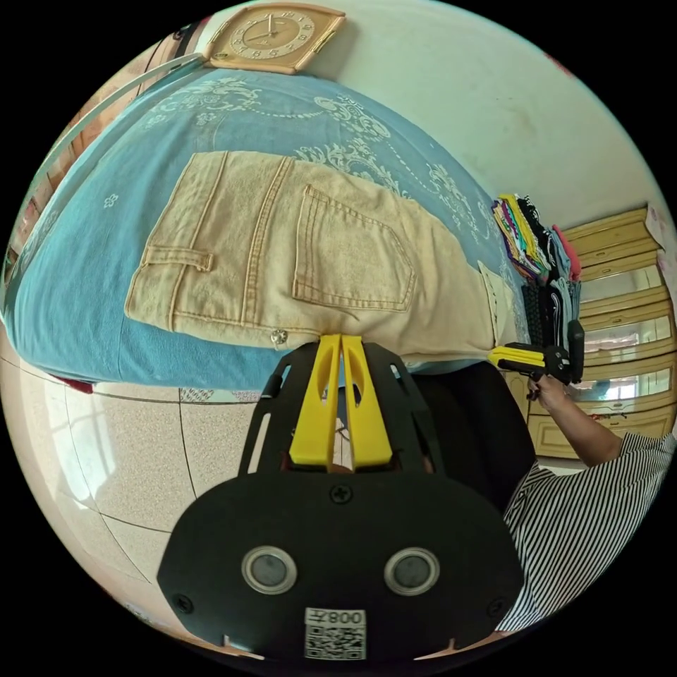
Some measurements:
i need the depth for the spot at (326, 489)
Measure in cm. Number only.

4.8

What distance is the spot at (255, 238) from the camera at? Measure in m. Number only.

0.184

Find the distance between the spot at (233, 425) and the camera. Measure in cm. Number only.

69.8

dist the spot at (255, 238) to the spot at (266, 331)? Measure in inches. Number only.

4.1

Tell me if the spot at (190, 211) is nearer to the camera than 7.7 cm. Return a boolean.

False

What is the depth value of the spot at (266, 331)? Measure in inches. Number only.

6.7

